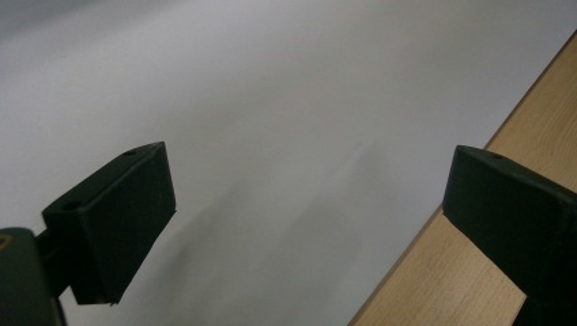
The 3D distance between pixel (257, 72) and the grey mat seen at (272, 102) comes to 2 cm.
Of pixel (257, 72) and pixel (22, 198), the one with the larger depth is pixel (257, 72).
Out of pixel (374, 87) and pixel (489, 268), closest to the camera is pixel (489, 268).
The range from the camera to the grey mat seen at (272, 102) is 15 cm.
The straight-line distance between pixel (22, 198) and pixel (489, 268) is 20 cm.
